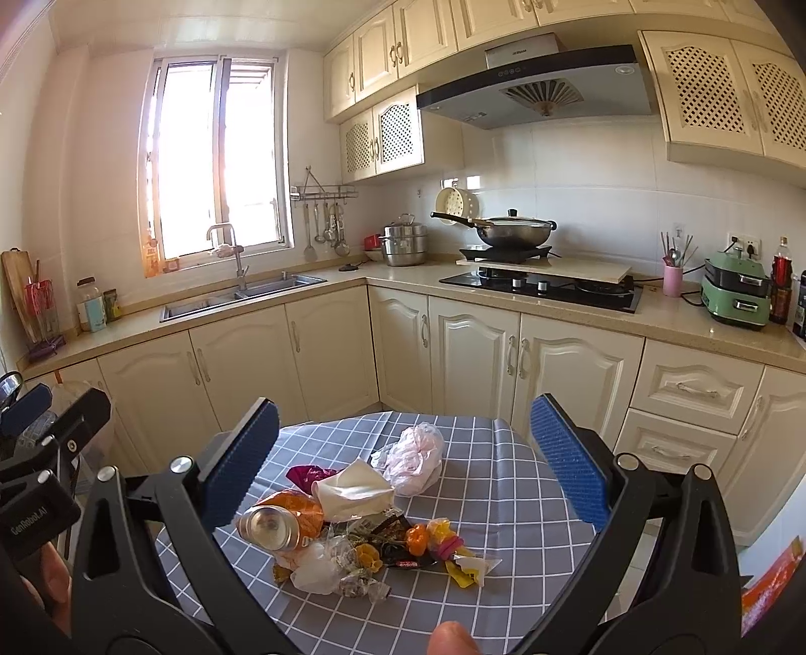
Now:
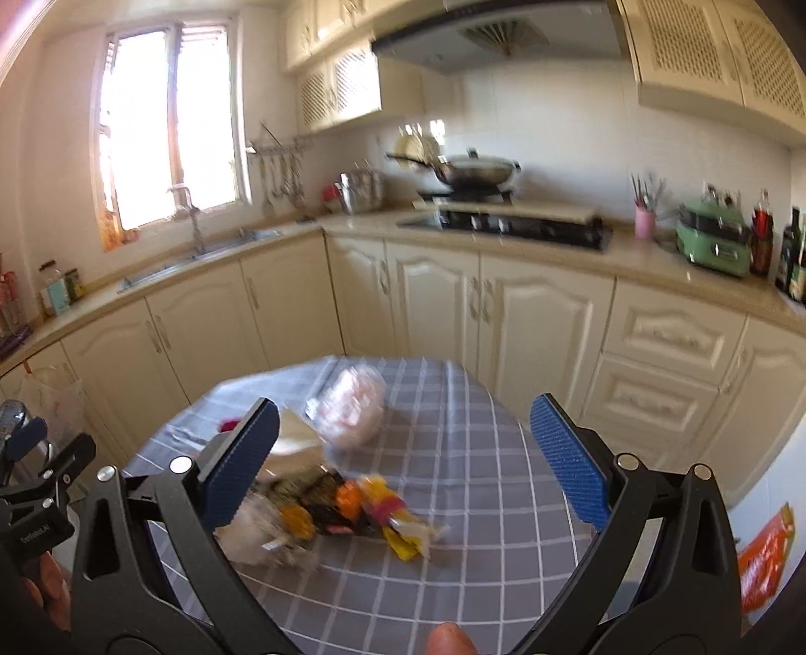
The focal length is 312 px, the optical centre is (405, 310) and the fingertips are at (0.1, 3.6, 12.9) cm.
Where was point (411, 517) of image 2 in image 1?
[470, 553]
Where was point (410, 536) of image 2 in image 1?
[469, 568]
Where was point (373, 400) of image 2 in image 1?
[433, 453]
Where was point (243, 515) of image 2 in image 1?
[321, 552]
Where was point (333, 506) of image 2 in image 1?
[401, 544]
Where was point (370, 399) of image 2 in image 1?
[431, 452]
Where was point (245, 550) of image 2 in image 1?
[321, 582]
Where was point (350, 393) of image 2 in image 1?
[412, 447]
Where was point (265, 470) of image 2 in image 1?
[339, 513]
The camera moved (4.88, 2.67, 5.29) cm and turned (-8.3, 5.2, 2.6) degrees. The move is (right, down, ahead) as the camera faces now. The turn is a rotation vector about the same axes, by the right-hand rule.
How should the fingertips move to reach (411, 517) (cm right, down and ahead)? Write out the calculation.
In image 1: (470, 553)
Lens distortion: too large to triangulate
Depth by eye ≈ 23.5 cm
Right of the camera ≈ 0.6 cm
Down from the camera ≈ 18.5 cm
Offset = (right, down, depth) − fingertips = (0.6, 18.5, 23.5) − (0.1, 3.6, 12.9) = (0.5, 14.9, 10.6) cm
Between the fingers? no
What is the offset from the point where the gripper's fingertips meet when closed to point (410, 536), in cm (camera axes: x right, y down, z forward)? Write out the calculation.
In image 1: (469, 568)
Lens distortion: too large to triangulate
Depth by eye ≈ 21.6 cm
Right of the camera ≈ 0.5 cm
Down from the camera ≈ 19.3 cm
Offset = (right, down, depth) − fingertips = (0.5, 19.3, 21.6) − (0.1, 3.6, 12.9) = (0.4, 15.7, 8.7) cm
Between the fingers? no
